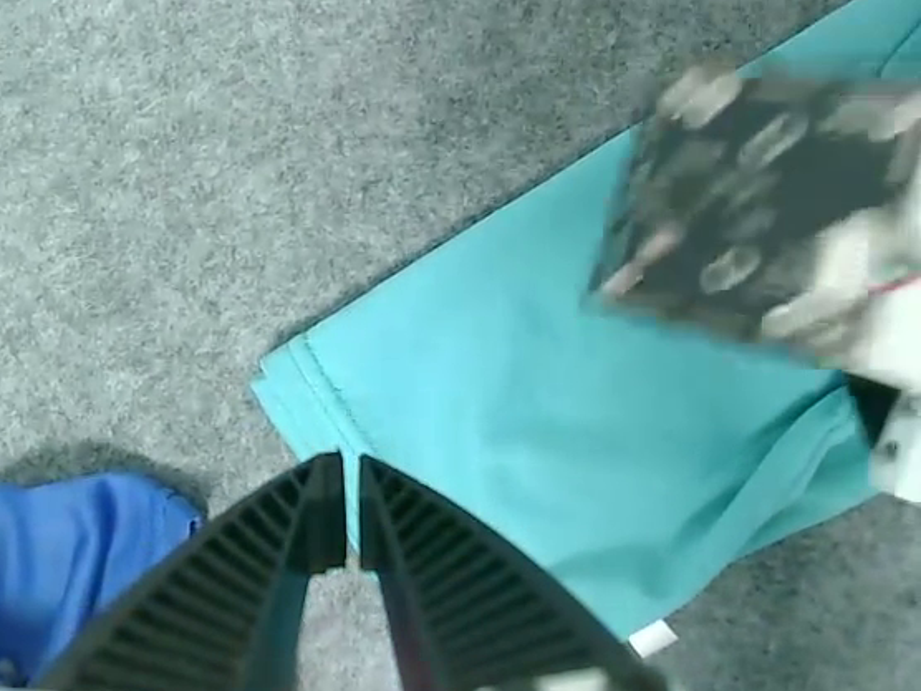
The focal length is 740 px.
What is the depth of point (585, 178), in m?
0.248
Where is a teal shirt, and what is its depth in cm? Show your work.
Location: (524, 395)
Edge pixels: (454, 237), (683, 602)
Apparent size = √((683 - 454)² + (602 - 237)²) = 431 px
Physical size ≈ 14.3 cm
Depth = focal length · physical size / apparent size = 740 · 14.3 / 431 = 24.6 cm
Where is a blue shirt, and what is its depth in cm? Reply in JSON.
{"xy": [28, 582], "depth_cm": 28.2}
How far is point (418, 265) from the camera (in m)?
0.258
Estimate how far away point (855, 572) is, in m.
0.247
